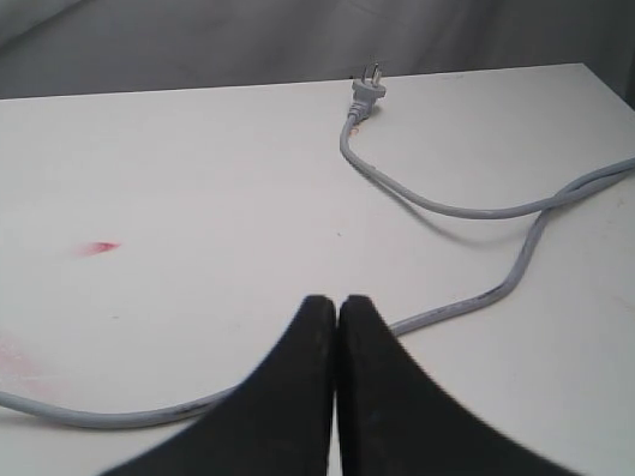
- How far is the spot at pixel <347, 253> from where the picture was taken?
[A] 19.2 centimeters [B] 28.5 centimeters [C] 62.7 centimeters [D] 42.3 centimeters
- [D]
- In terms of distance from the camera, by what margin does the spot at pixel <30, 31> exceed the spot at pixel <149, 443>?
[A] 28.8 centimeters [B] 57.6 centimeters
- [B]
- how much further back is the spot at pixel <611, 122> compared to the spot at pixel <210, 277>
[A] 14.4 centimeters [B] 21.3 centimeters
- [A]
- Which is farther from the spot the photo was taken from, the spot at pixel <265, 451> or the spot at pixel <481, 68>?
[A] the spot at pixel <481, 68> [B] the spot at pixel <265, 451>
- [A]
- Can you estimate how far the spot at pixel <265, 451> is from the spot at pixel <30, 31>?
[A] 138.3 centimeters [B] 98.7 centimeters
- [B]
